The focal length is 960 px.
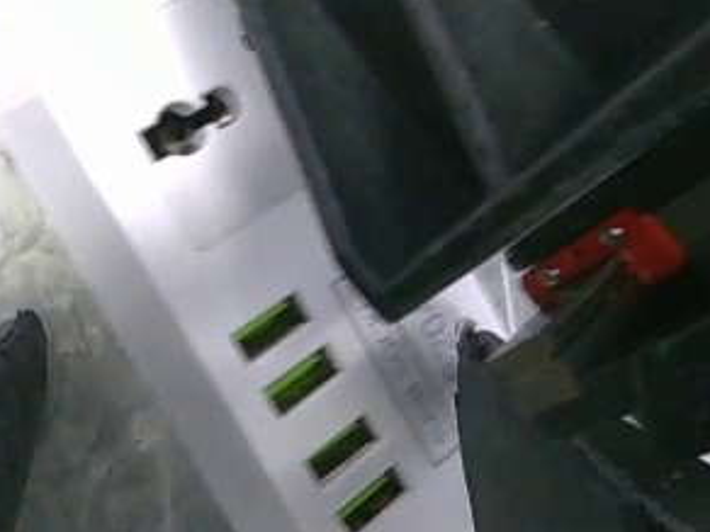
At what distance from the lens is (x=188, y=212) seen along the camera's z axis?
136 millimetres

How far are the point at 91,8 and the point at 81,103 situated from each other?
0.52 inches

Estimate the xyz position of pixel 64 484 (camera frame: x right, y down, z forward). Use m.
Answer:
(-0.047, 0.035, 0.152)

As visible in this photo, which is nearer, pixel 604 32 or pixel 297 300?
pixel 604 32

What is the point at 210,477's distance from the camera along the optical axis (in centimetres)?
16.0

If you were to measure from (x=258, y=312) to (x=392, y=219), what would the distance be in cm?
5.0

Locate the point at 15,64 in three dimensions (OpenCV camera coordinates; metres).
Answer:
(-0.047, -0.028, 0.127)

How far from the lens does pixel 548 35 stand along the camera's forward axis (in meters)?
0.081

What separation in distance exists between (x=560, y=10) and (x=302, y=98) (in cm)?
2.9

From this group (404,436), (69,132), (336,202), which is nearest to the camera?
(336,202)

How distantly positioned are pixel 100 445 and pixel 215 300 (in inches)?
1.48

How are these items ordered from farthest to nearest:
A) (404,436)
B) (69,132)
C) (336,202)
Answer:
1. (404,436)
2. (69,132)
3. (336,202)

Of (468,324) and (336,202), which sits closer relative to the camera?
(336,202)

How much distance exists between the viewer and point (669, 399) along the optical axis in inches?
3.10

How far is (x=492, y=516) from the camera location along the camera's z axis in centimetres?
12.6

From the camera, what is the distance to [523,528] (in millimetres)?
111

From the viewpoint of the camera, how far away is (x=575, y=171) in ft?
0.232

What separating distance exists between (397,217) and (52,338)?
0.265 feet

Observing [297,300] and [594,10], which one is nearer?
[594,10]

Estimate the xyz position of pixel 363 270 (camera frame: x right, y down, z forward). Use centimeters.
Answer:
(0.1, 0.0, 9.5)

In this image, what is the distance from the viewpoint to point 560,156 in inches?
2.81

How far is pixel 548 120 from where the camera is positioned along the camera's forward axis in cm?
8.0

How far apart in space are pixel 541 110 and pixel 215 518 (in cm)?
10.9
